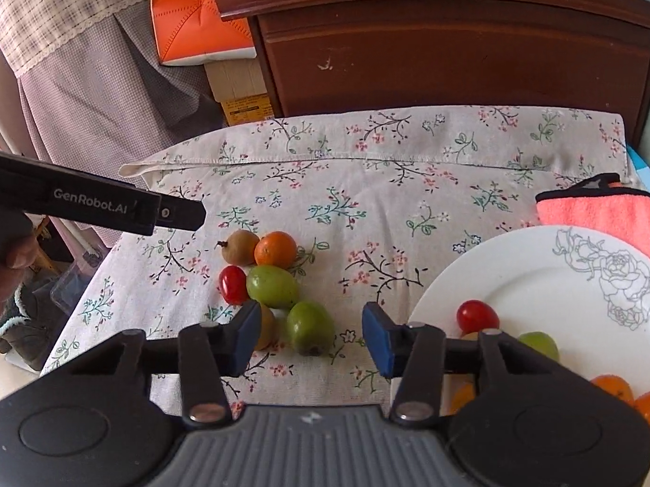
(1) How wide is the red tomato where the fingers would close on it (centimetres)? Don't use digits.
Solution: Two centimetres.
(2) Compare the flowered cloth with the red tomato: which one is closer to the camera?
Solution: The red tomato.
(3) Find the depth of the pink towel. (Unit: centimetres) Don't use digits.
Solution: Nineteen centimetres.
